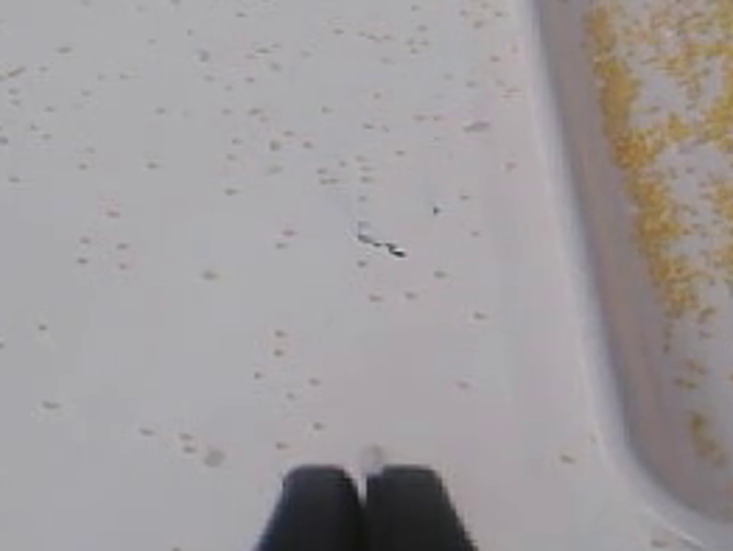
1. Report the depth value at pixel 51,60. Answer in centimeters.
39.9 cm, roughly.
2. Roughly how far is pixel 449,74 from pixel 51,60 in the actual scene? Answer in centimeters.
About 11.9 cm, straight-line.
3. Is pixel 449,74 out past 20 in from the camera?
No
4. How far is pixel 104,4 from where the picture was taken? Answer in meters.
About 0.414 m.
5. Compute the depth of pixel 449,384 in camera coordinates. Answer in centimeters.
Looks like 29.7 cm.
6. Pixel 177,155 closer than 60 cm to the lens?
Yes
